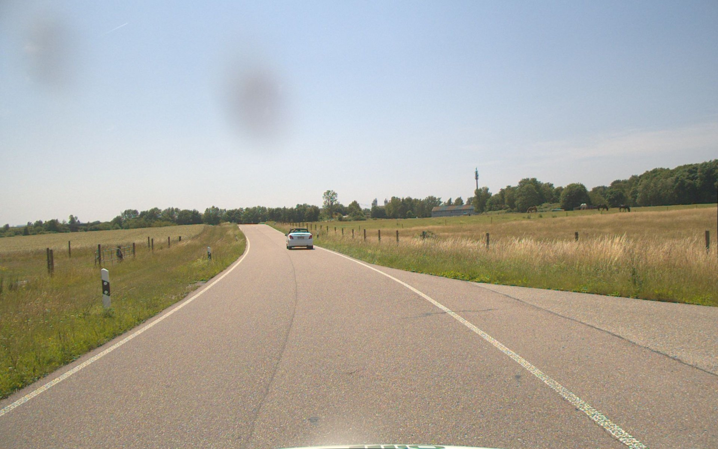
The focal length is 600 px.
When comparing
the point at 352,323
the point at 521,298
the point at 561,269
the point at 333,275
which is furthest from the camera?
the point at 333,275

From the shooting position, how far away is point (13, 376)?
7103 millimetres

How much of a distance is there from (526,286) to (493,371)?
9438 millimetres

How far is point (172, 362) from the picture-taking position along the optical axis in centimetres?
762

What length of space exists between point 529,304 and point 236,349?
630 cm

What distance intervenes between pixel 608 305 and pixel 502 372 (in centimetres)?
589

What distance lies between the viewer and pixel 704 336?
8.16 m

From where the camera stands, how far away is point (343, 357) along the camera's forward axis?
721cm

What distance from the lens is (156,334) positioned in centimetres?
998

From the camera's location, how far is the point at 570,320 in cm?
986

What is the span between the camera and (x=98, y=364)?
784 cm

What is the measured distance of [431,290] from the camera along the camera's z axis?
571 inches

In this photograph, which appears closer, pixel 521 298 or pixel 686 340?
pixel 686 340

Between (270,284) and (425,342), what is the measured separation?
9.84 metres

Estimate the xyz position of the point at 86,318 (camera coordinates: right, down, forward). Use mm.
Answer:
(-5057, 1686, 10978)

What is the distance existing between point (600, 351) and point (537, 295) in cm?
616

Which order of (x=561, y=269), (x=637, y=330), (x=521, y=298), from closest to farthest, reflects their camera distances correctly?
(x=637, y=330) < (x=521, y=298) < (x=561, y=269)

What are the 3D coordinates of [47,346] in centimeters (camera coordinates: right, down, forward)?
(-459, 173, 872)

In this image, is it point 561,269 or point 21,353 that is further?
point 561,269

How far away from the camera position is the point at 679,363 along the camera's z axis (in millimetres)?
6683

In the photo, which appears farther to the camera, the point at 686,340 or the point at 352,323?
the point at 352,323

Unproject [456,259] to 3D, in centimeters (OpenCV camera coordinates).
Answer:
(332, 134, 2196)

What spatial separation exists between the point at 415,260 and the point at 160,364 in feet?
50.0
